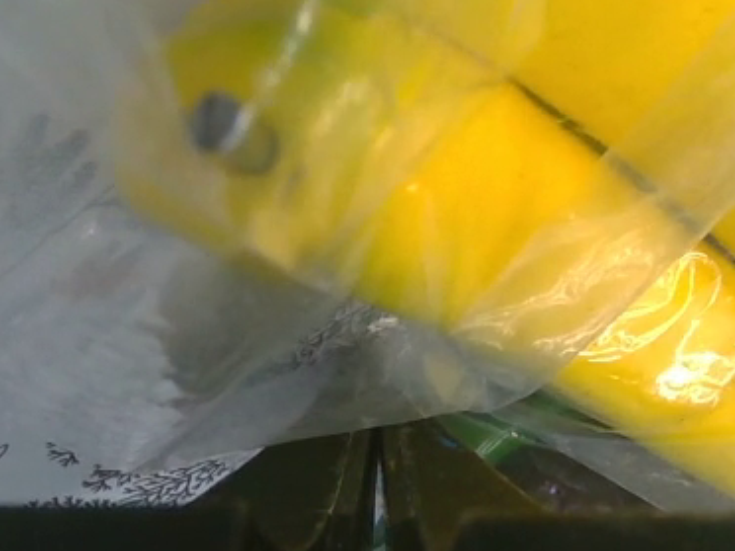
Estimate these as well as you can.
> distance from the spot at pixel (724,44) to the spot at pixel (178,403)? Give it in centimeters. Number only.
9.5
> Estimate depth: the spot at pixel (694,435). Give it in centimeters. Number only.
12.5
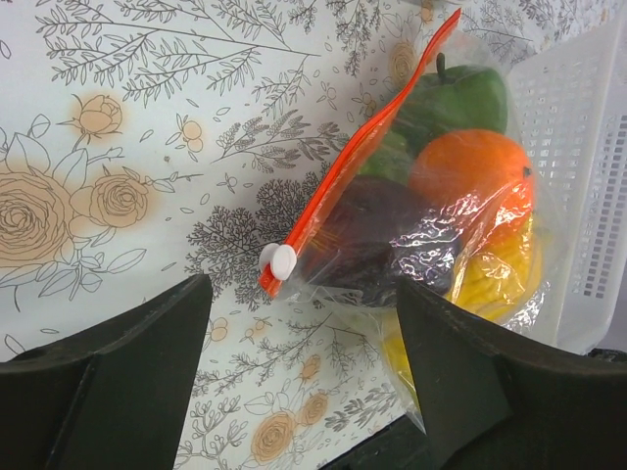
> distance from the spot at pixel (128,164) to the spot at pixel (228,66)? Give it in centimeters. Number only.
7.8
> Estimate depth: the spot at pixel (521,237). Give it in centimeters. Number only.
22.1
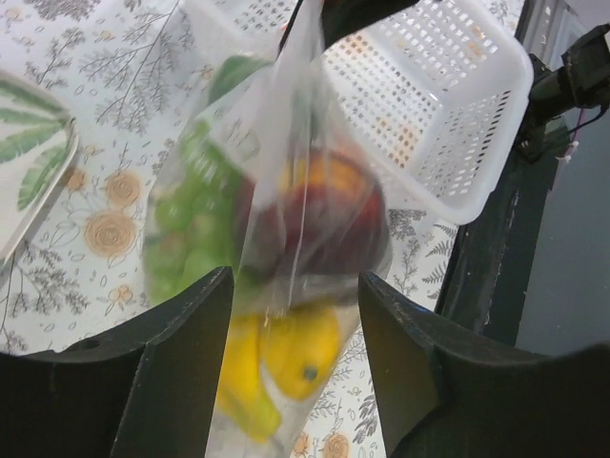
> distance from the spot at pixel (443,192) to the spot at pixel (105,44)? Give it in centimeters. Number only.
36.1
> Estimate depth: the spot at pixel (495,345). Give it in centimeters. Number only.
7.7
